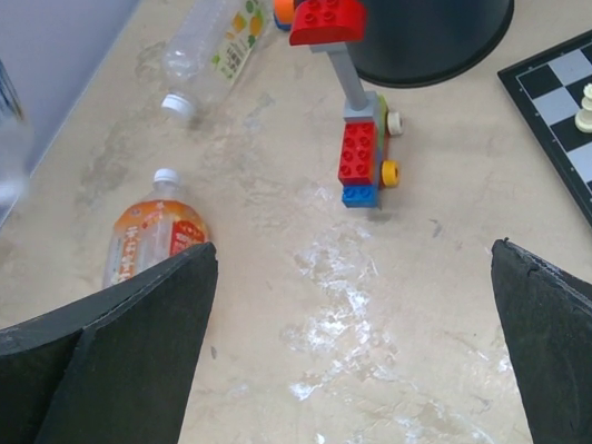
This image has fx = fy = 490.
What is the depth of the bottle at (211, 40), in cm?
63.6
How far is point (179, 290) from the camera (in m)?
0.117
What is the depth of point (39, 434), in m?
0.065
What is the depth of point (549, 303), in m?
0.105
